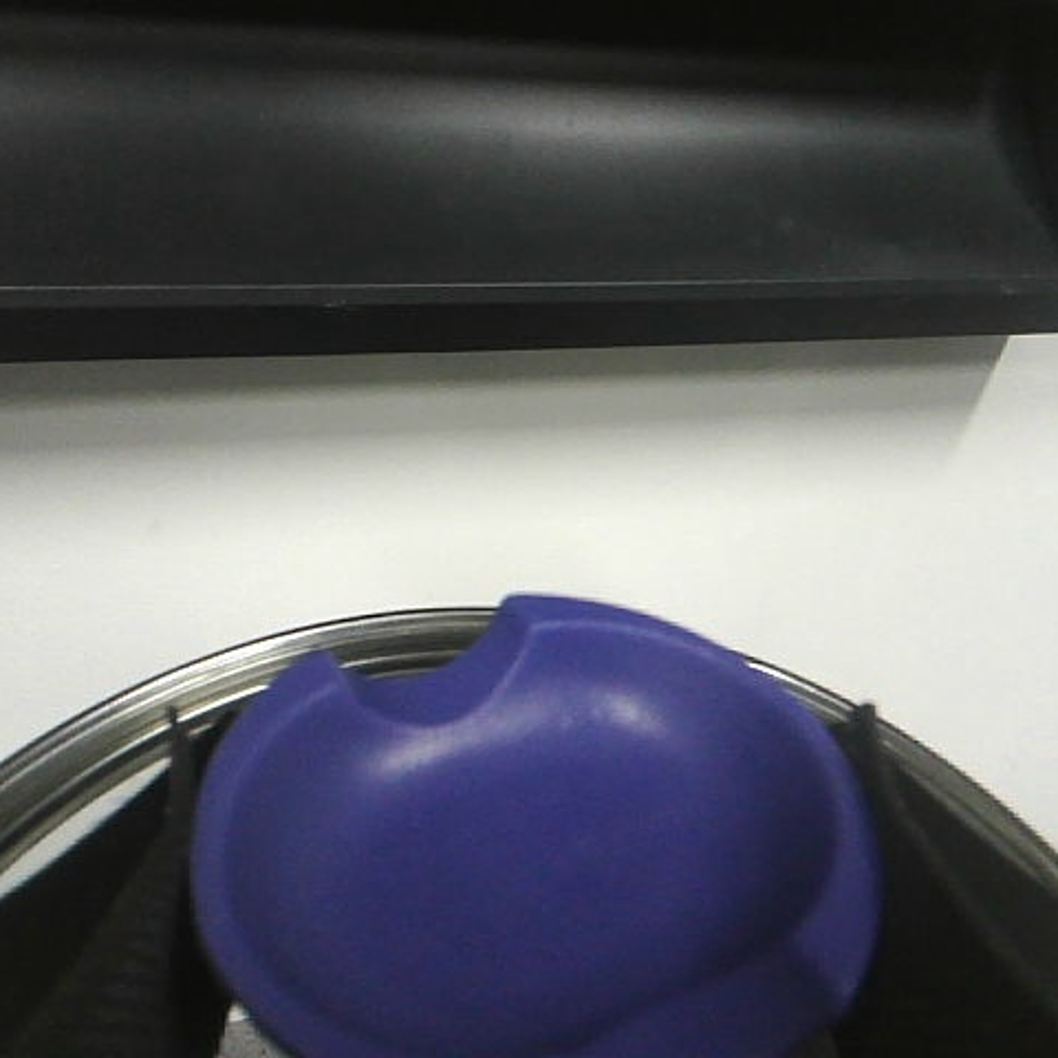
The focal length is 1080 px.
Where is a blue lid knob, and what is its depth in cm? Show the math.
Pixel: (578, 843)
Opposite edges: (197, 827), (869, 827)
Size in the image = 869 - 197 = 672 px
Real size ~ 5.6 cm
Depth = focal length * real size / size in the image = 1080 * 5.6 / 672 = 9.0 cm
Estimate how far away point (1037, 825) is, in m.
0.585
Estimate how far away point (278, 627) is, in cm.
41.9
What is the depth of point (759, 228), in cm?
38.3
